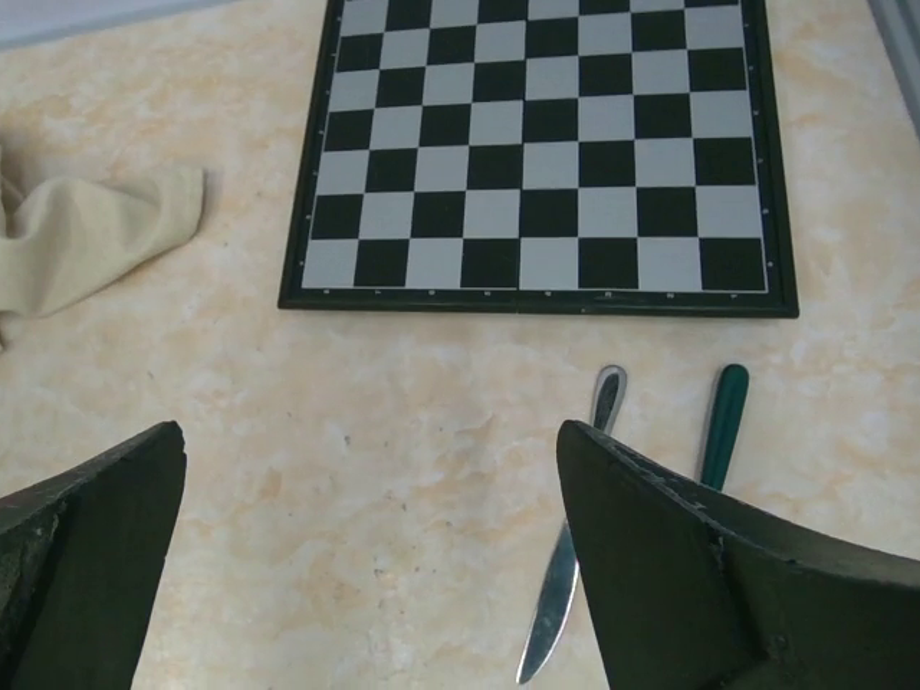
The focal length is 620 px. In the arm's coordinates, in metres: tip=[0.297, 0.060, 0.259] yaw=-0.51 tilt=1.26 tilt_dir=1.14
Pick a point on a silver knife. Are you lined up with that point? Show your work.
Silver knife: pixel (562, 574)
Going straight down, the gripper lands at: (465, 534)
Error right in the picture ≈ 0.054 m
Error up in the picture ≈ -0.023 m
Picture right, in the arm's axes = (cos(yaw), sin(yaw)) = (cos(-0.51), sin(-0.51)) = (0.873, -0.488)
Picture up, in the arm's axes = (-sin(yaw), cos(yaw)) = (0.488, 0.873)
Move = error right × picture right + error up × picture up = 0.054 × (0.873, -0.488) + (-0.023) × (0.488, 0.873) = (0.036, -0.046) m
Target = tip + move = (0.297, 0.060) + (0.036, -0.046) = (0.333, 0.014) m
Length of the move = √(0.036² + (-0.046)²) = 0.058 m
Lined up (within 0.02 m)? 0.058 ≥ 0.02, so no
